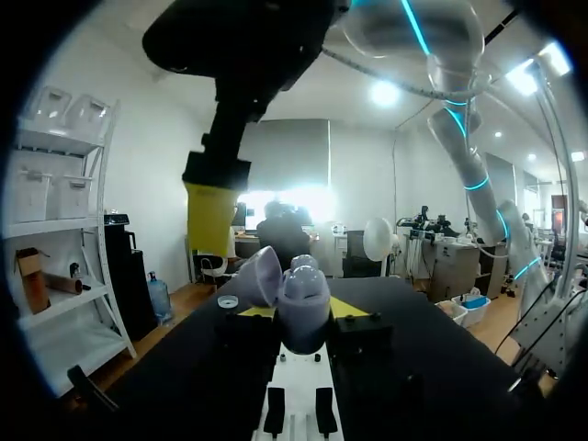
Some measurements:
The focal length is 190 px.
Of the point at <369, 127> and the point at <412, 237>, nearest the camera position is the point at <412, 237>.
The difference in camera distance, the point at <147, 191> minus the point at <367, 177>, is -1.2 meters.
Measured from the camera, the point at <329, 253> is 2.5 meters away.
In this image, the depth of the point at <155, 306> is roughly 1.2 meters.
